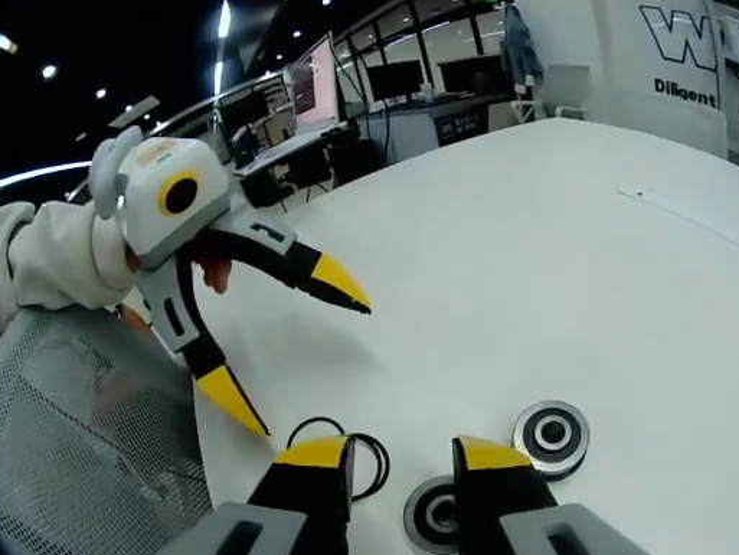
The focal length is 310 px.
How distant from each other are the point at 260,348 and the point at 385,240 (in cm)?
19.4

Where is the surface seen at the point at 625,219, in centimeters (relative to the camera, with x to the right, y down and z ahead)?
(30.0, -7.5, 26.3)

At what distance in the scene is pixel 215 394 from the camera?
149 mm

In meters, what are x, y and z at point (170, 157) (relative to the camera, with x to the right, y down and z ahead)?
(-0.109, -0.066, 0.132)

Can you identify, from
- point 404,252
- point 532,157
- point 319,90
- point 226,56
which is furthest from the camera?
point 226,56

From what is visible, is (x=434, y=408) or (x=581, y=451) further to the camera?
(x=434, y=408)

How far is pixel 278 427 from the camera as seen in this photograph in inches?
7.64

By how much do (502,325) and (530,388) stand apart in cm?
6.0

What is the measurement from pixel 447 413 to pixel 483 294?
0.368ft

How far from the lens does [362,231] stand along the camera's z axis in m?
0.41

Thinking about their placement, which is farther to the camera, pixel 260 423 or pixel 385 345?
pixel 385 345

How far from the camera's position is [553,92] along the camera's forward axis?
5.387 feet

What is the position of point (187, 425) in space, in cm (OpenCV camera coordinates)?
(-17.8, 13.7, 23.0)

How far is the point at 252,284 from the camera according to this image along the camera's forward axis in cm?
38.3

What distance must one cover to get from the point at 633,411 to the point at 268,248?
25.8 cm

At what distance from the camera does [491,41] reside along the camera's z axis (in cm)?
250.8

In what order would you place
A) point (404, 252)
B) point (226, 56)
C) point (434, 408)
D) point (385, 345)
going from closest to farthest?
point (434, 408)
point (385, 345)
point (404, 252)
point (226, 56)

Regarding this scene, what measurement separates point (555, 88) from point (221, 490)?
256.5 cm

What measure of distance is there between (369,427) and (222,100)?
603.7 cm

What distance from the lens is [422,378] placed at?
19.5 centimetres

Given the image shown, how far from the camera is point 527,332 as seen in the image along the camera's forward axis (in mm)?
196

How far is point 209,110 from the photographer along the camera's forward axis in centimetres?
437.7
